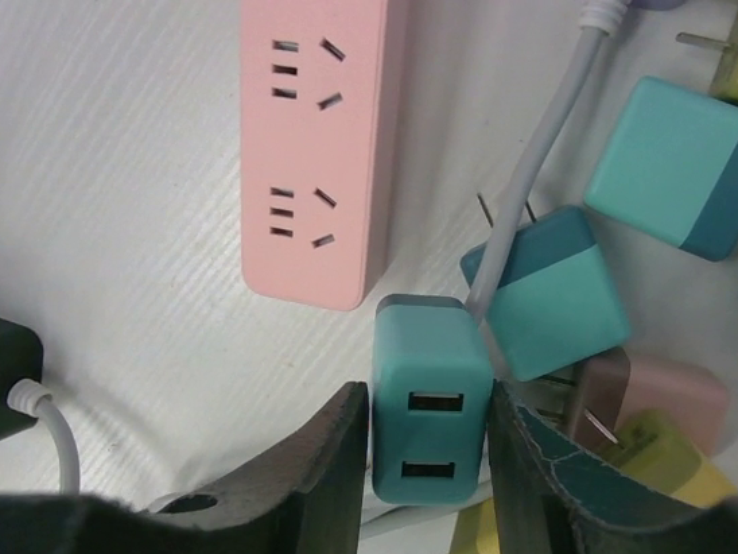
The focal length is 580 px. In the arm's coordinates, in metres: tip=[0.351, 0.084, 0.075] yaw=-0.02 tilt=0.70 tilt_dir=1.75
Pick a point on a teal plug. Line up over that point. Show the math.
Teal plug: pixel (432, 374)
Where the gripper would land: (425, 391)
Offset right in the image ≈ 0.005 m
Offset up in the image ≈ 0.009 m
Image right, in the arm's axes = (cos(yaw), sin(yaw)) = (cos(-0.02), sin(-0.02)) = (1.000, -0.020)
Image up, in the arm's axes = (-sin(yaw), cos(yaw)) = (0.020, 1.000)
Move = offset right × image right + offset up × image up = 0.005 × (1.000, -0.020) + 0.009 × (0.020, 1.000) = (0.005, 0.009) m
Target = tip + move = (0.351, 0.084) + (0.005, 0.009) = (0.356, 0.093) m
Length of the move = √(0.005² + 0.009²) = 0.010 m
Lined up before the move (within 0.02 m)? 0.010 < 0.02, so yes
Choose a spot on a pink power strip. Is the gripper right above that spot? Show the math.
Pink power strip: pixel (322, 46)
Where the gripper would land: (425, 391)
Offset right in the image ≈ -0.035 m
Offset up in the image ≈ 0.090 m
Image right, in the arm's axes = (cos(yaw), sin(yaw)) = (cos(-0.02), sin(-0.02)) = (1.000, -0.020)
Image up, in the arm's axes = (-sin(yaw), cos(yaw)) = (0.020, 1.000)
Move = offset right × image right + offset up × image up = -0.035 × (1.000, -0.020) + 0.090 × (0.020, 1.000) = (-0.033, 0.091) m
Target = tip + move = (0.351, 0.084) + (-0.033, 0.091) = (0.318, 0.175) m
Length of the move = √((-0.033)² + 0.091²) = 0.097 m
Lined up (within 0.02 m)? 0.097 ≥ 0.02, so no
